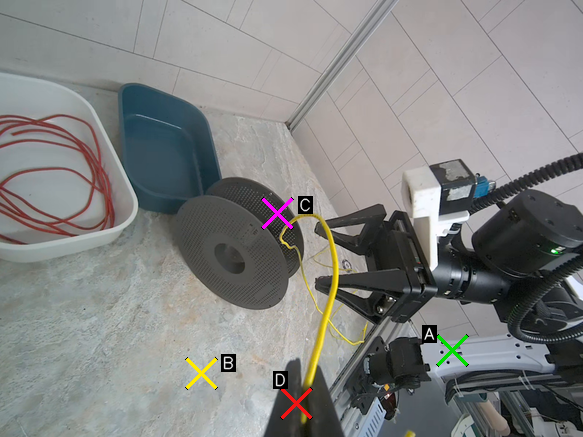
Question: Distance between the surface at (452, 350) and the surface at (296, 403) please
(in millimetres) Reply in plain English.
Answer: The vector from the surface at (452, 350) to the surface at (296, 403) has a length of 531 mm.

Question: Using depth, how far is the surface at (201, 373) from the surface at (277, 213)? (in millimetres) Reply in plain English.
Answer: The surface at (201, 373) and the surface at (277, 213) sit about 254 mm from each other.

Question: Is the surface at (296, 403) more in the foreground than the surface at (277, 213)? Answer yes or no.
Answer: Yes.

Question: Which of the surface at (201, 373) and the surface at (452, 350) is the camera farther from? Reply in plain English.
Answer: In terms of distance to the camera, between the surface at (201, 373) and the surface at (452, 350) the larger belongs to the surface at (452, 350).

